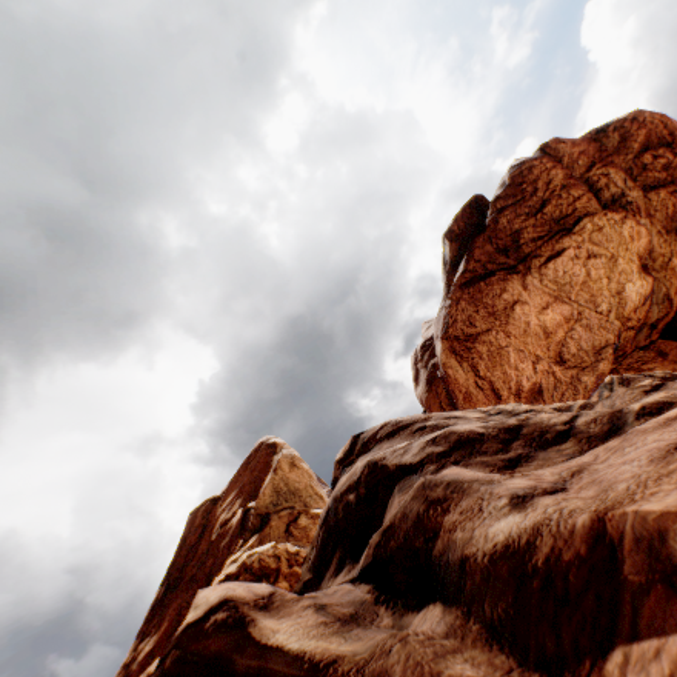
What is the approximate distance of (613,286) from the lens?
25955 millimetres

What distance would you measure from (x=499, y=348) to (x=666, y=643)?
87.1ft

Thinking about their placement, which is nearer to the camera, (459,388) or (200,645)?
(200,645)

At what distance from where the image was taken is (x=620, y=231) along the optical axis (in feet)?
82.1

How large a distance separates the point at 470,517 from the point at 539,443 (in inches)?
141

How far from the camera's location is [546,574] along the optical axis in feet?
14.3

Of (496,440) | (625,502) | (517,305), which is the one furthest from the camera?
(517,305)

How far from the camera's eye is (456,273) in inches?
1349

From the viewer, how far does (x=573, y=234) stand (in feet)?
88.4

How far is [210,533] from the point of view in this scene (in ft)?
86.0

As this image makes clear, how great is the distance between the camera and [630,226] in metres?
24.8

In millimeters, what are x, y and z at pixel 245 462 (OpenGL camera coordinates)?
(-5093, -7037, -27708)

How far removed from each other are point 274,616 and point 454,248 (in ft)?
103

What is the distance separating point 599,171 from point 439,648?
30.5m

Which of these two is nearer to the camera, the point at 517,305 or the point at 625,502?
the point at 625,502

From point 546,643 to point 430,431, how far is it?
745 cm

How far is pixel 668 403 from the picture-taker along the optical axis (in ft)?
27.9

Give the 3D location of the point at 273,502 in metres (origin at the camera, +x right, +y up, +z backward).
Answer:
(-3.02, -7.86, -23.21)

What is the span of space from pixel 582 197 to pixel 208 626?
93.7 ft

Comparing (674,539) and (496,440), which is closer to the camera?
(674,539)

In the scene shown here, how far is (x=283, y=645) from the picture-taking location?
5915mm

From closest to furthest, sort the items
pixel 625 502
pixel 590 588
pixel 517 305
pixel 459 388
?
pixel 590 588, pixel 625 502, pixel 517 305, pixel 459 388

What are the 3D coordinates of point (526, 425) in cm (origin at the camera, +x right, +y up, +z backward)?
(389, -180, -965)
